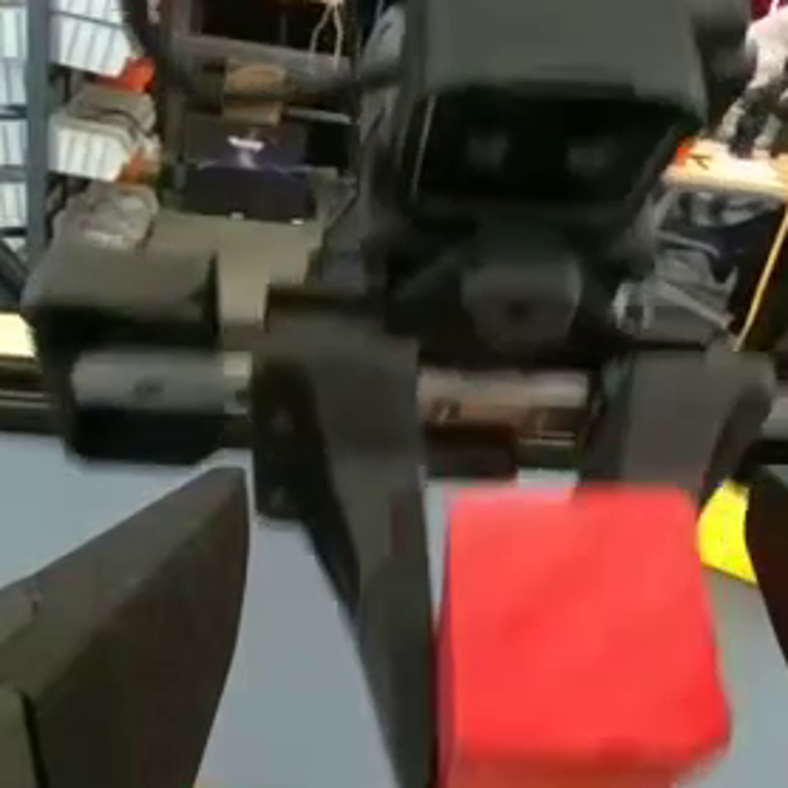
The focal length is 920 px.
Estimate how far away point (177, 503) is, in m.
0.092
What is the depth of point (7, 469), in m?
0.529
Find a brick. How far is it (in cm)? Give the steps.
Pixel: (579, 647)
Edge pixels: (440, 660), (718, 660)
Apparent size = 718 - 440 = 278 px
True size ≈ 3.0 cm
Depth = focal length * true size / apparent size = 920 * 3.0 / 278 = 9.9 cm
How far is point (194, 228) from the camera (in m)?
3.500
